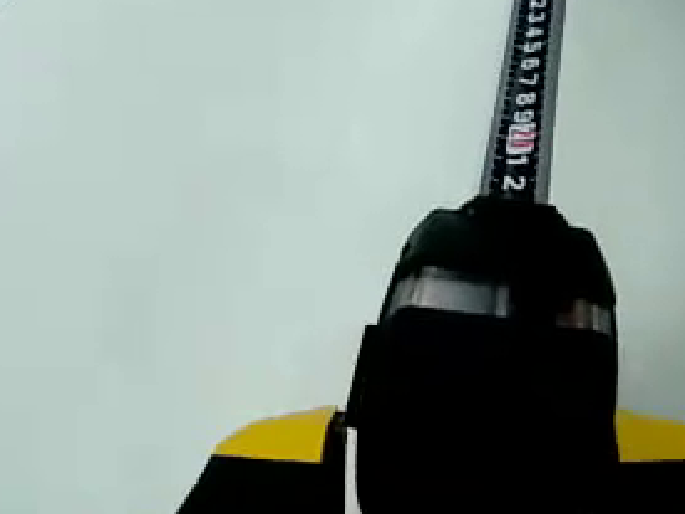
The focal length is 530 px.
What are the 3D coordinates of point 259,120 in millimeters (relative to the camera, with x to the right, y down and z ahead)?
(-36, -54, 212)

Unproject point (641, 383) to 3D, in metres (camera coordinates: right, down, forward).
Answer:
(0.091, 0.044, 0.145)

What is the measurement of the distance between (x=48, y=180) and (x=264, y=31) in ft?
0.413

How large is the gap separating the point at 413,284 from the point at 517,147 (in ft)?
0.379

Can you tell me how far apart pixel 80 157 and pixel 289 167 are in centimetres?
10.5

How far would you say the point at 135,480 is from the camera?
15.9cm

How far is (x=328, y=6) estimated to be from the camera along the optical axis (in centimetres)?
23.8

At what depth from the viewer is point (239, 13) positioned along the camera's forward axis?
24.6cm

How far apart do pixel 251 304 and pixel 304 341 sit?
23mm

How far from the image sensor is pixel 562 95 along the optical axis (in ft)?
0.642

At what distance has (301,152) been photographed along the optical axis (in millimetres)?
202

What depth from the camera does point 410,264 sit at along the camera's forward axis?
0.090 m

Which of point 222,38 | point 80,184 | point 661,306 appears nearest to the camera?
point 661,306

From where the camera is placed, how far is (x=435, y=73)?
210 mm

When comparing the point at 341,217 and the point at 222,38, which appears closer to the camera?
the point at 341,217

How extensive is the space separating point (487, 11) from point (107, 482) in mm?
254

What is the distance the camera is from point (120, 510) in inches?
6.12

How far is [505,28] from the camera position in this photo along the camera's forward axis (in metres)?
0.216

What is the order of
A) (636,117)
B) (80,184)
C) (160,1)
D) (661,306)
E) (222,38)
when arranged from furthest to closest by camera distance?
(160,1), (222,38), (80,184), (636,117), (661,306)

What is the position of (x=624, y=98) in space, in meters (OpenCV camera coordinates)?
(0.116, -0.066, 0.191)

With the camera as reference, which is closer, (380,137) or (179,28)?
(380,137)

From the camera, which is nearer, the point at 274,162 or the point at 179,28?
the point at 274,162

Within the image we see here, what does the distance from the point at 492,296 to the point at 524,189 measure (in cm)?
10.2
